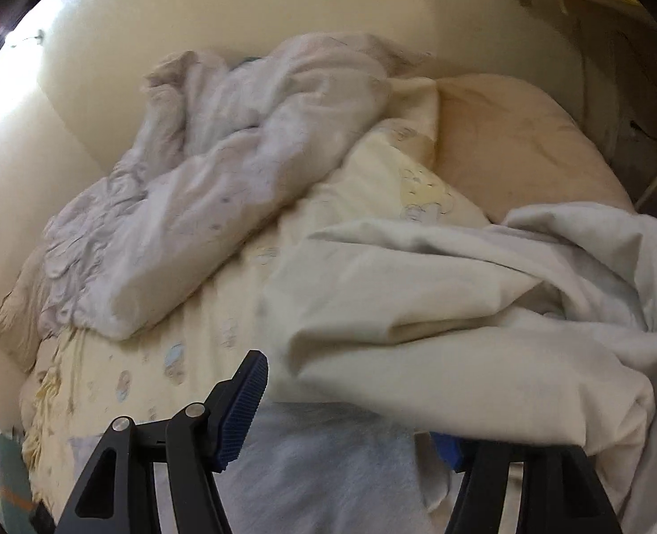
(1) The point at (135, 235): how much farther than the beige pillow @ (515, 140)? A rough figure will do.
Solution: 55 mm.
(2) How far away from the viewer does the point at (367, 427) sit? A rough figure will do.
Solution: 147 mm.
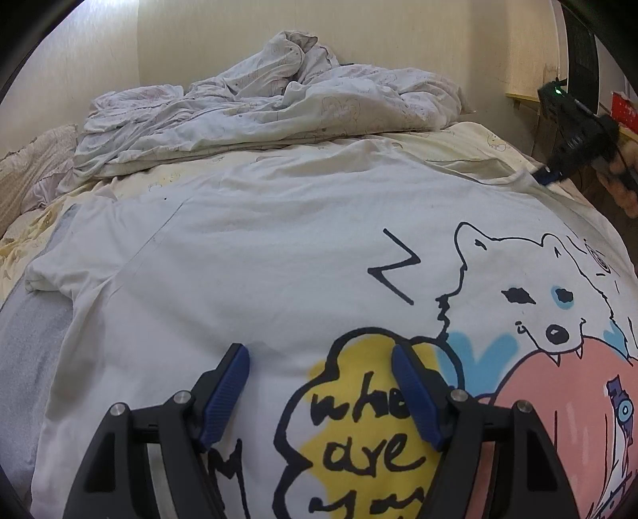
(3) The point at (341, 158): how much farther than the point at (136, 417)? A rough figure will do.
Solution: 206 mm.
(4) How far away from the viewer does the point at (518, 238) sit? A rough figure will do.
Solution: 171 mm.
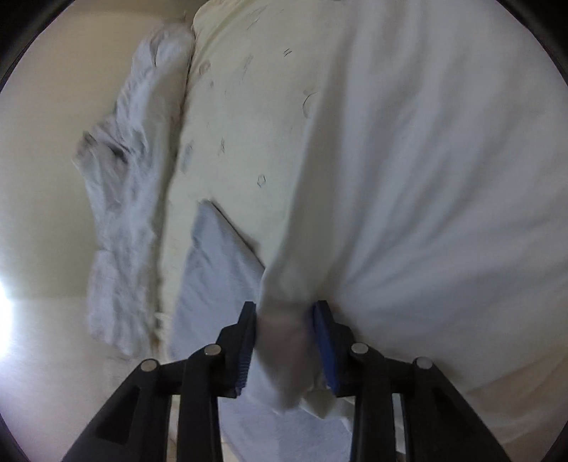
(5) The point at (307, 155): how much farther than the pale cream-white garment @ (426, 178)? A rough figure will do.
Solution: 26 mm.
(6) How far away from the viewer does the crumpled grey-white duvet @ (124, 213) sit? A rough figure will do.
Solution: 546 mm.
